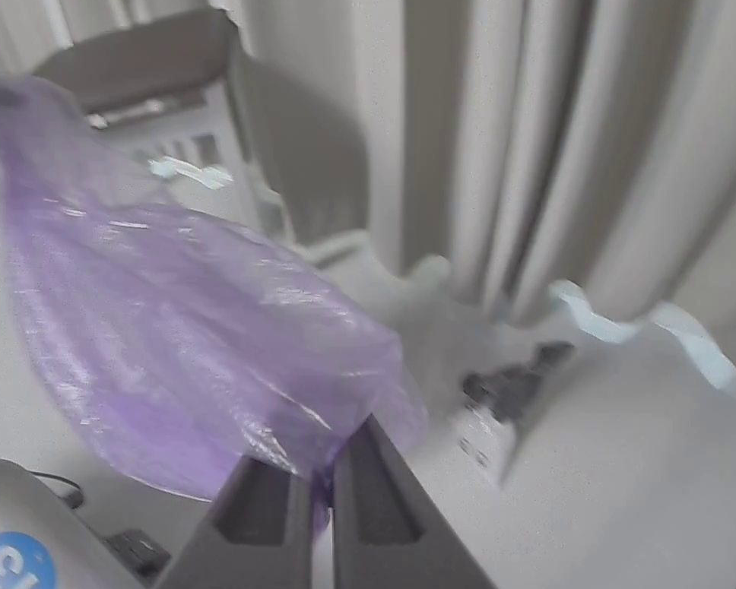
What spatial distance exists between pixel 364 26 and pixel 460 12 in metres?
0.130

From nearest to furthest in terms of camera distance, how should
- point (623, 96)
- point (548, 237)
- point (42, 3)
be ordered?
point (623, 96)
point (548, 237)
point (42, 3)

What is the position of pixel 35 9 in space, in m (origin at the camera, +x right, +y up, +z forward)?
(-0.854, 0.680, 0.600)

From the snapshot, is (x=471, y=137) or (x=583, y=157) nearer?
(x=583, y=157)

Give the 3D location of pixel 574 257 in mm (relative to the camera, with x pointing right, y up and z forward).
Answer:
(341, 48, 618)

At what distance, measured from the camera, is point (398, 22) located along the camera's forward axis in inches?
14.00

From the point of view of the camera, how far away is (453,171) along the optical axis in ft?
1.905

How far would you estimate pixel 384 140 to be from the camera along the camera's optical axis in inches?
20.40

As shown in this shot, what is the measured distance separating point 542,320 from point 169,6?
0.942 meters

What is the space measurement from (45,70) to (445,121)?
0.657 meters

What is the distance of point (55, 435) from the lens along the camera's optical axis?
21.76 inches

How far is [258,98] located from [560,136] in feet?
1.370

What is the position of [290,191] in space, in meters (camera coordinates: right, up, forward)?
(-0.138, 0.181, 0.672)

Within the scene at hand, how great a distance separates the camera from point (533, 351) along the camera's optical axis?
0.649 meters

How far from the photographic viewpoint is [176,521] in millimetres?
502

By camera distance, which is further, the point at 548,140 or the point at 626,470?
the point at 626,470

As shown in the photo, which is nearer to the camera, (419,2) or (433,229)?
(419,2)

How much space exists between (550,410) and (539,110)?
0.443 meters

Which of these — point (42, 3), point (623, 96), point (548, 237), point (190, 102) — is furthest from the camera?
point (42, 3)

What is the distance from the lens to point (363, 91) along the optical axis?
21.26 inches

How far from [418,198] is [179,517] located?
58.5 centimetres

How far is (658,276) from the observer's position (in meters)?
0.534

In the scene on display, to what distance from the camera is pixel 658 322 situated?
0.659 metres
